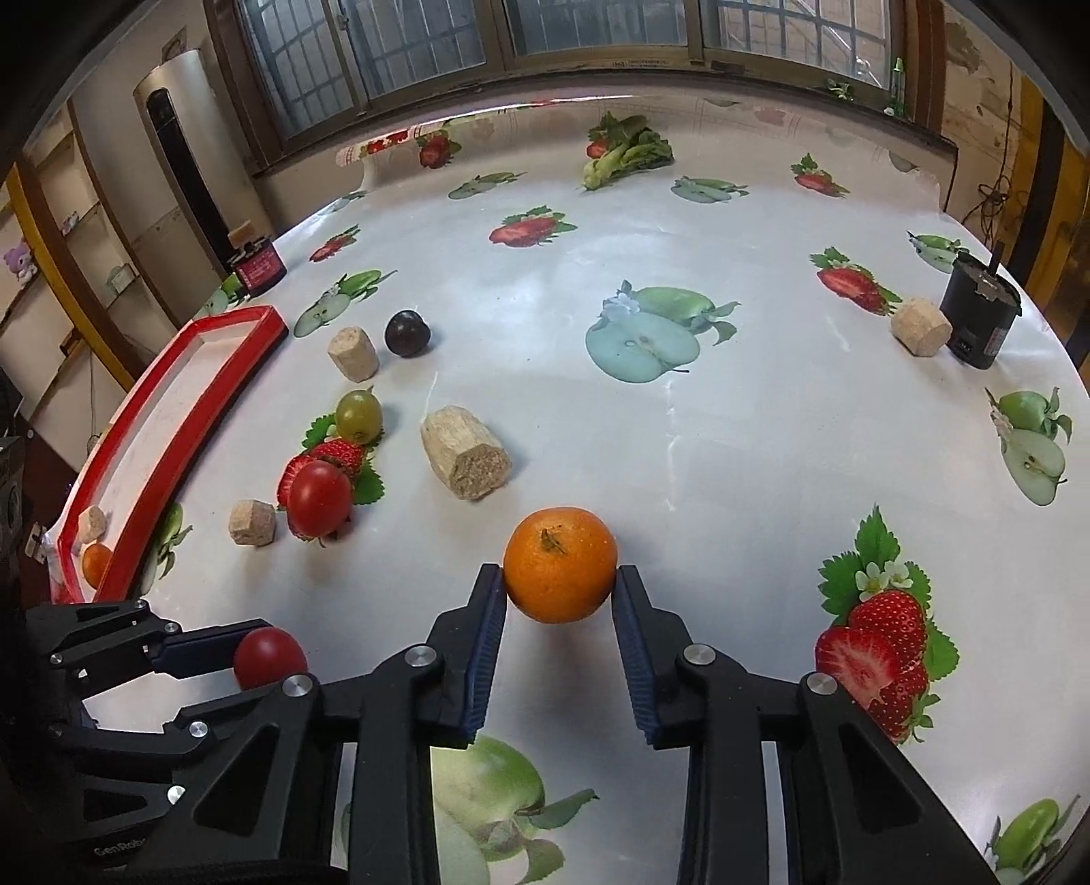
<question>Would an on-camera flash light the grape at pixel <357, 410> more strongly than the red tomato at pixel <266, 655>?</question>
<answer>no</answer>
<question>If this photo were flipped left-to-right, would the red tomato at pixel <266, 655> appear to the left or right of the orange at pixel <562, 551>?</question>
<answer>right</answer>
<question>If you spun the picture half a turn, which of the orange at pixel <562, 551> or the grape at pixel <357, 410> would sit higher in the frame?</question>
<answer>the orange</answer>
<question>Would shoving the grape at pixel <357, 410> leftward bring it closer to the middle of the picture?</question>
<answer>no</answer>
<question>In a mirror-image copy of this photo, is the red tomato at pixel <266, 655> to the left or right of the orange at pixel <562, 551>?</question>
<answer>right</answer>
